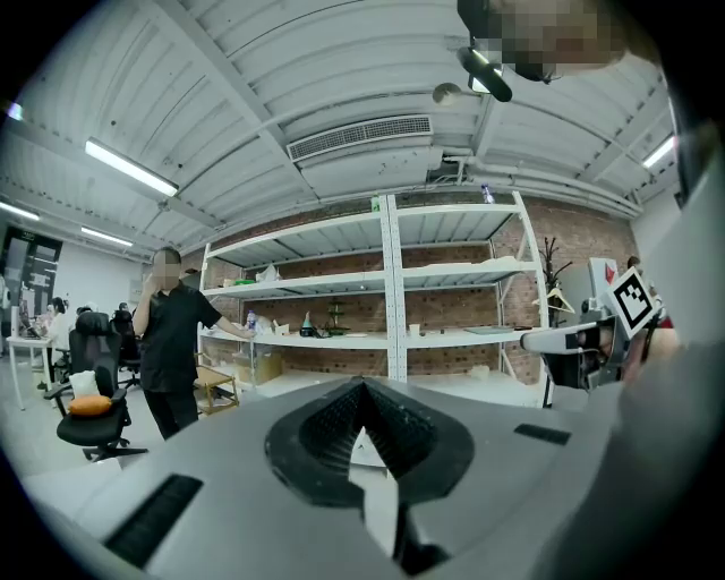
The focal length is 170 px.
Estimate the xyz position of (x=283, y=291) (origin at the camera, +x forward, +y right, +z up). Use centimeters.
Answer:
(159.5, -74.5, -0.1)

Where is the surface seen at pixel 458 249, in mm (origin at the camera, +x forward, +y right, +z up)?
(1560, 984, 421)

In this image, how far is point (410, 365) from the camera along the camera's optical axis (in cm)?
151.0

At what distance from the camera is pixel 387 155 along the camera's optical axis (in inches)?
50.97

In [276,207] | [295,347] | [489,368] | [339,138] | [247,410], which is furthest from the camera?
[276,207]

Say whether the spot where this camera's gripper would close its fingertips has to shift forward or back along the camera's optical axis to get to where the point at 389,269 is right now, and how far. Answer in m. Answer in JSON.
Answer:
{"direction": "forward", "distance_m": 0.921}

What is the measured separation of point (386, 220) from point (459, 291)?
1.013 m

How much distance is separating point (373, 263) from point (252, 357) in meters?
1.384

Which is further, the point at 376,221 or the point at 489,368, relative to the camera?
the point at 489,368

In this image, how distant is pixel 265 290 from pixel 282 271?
0.557m

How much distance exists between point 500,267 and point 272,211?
2511 mm

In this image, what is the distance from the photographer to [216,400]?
1.050 meters

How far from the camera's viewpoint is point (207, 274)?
7.969 ft

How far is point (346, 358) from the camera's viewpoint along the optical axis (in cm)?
167.5

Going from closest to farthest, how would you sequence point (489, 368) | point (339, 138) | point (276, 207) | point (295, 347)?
point (339, 138), point (489, 368), point (295, 347), point (276, 207)

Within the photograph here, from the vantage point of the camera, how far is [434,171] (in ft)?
5.303

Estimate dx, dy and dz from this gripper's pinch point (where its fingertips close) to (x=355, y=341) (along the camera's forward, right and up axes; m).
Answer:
(0.901, -0.038, -0.249)

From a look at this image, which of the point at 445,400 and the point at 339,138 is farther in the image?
the point at 339,138

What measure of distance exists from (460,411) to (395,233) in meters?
1.100

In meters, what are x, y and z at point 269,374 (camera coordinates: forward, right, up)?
(1.322, -0.800, -0.730)

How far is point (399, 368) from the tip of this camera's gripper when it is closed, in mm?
942

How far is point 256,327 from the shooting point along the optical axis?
1.312 meters

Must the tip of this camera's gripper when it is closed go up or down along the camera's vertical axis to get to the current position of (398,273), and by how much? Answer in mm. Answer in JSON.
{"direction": "up", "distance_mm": 163}

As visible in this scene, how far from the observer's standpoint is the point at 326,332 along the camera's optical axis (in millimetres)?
1231

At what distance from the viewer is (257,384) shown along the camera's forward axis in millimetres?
1179

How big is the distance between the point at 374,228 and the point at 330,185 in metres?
0.859

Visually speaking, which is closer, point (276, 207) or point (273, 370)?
point (273, 370)
